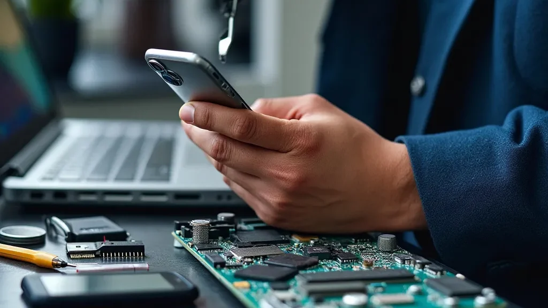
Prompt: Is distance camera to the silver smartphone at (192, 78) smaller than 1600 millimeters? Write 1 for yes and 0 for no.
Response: 1

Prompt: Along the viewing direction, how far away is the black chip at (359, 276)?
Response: around 692 millimeters

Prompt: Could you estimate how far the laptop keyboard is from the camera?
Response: around 1122 millimeters

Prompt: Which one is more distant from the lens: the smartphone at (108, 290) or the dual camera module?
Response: the dual camera module

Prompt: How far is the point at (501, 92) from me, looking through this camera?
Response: around 1024 millimeters

